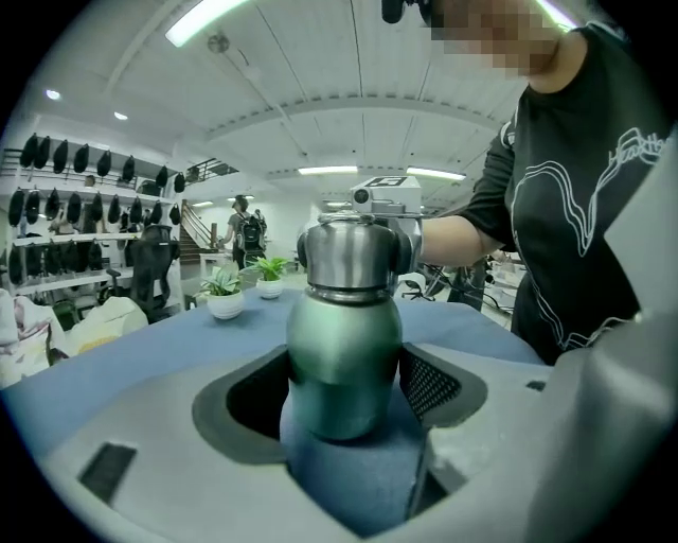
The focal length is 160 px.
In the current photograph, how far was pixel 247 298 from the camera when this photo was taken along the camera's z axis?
1.076ft

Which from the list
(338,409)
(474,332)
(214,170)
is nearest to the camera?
(338,409)

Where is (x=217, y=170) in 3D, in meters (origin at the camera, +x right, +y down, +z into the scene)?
(-4.034, -3.182, 3.919)

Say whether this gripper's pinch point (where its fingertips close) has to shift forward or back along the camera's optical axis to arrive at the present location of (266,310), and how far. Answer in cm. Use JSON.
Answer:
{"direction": "forward", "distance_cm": 17.6}

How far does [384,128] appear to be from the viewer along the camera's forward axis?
202.5 centimetres

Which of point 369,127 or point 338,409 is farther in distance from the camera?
point 369,127

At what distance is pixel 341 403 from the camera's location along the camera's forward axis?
0.215 feet

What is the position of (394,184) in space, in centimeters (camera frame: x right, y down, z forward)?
(6.5, -10.5, 18.0)

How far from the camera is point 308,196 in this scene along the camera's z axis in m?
4.60

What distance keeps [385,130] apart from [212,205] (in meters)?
5.82

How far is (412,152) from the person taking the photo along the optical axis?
2.55 meters

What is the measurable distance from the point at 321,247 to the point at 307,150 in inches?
142.11

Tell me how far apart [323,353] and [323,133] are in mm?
3174

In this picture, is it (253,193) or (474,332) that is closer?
(474,332)

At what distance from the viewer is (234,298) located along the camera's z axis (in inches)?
8.79

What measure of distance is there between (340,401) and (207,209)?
22.729 ft

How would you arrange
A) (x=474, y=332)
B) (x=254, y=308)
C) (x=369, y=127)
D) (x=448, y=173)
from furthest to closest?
(x=448, y=173), (x=369, y=127), (x=254, y=308), (x=474, y=332)

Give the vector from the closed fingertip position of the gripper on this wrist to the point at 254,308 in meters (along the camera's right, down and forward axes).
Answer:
(-0.180, 0.025, 0.177)

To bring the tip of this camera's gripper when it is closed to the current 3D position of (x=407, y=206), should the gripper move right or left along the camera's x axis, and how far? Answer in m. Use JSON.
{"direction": "right", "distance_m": 0.069}

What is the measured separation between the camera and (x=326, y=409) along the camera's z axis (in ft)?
0.22

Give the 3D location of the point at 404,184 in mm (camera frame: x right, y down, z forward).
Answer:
(76, -103, 176)

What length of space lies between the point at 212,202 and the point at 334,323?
682.8 cm

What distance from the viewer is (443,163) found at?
106.88 inches

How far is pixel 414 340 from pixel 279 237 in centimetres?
513.7

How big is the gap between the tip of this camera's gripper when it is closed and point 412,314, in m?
0.24

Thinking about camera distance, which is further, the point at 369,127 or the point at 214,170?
the point at 214,170

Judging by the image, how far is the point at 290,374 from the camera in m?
0.07
